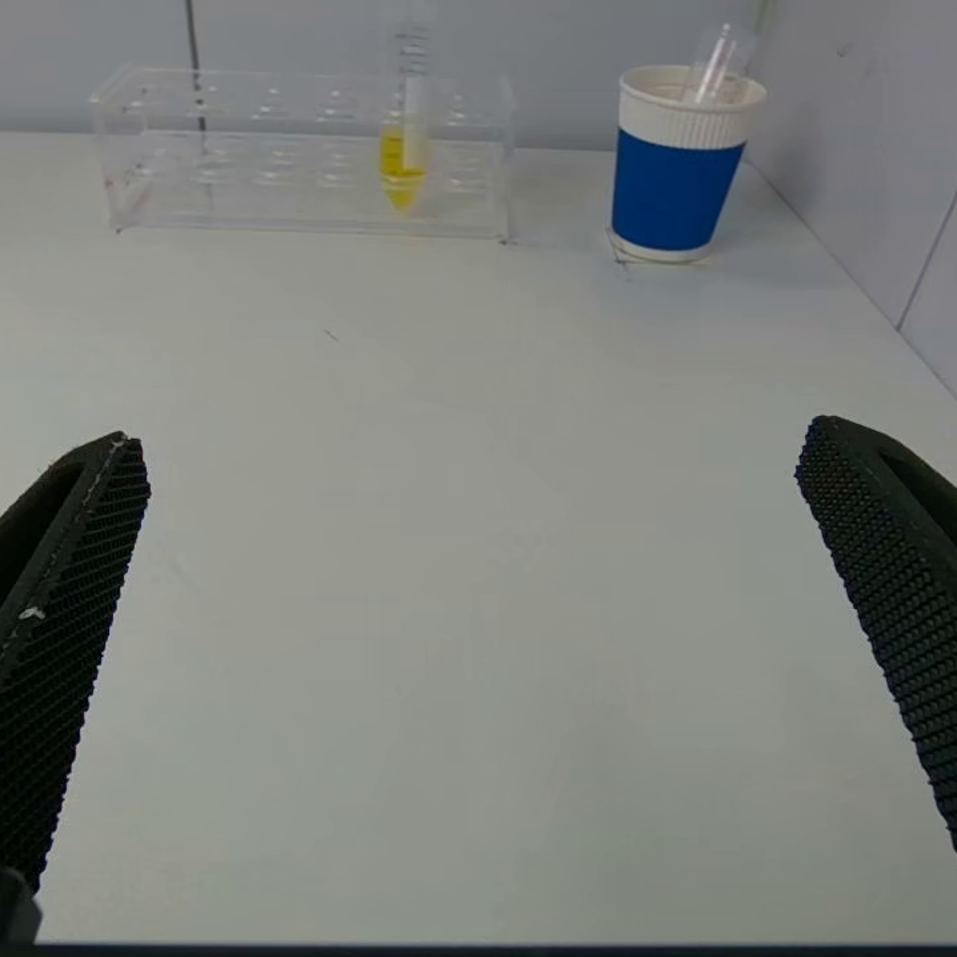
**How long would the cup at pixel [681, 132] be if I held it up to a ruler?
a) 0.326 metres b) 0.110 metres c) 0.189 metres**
b

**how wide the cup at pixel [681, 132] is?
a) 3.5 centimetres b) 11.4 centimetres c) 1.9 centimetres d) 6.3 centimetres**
d

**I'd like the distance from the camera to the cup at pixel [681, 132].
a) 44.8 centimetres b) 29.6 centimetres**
a

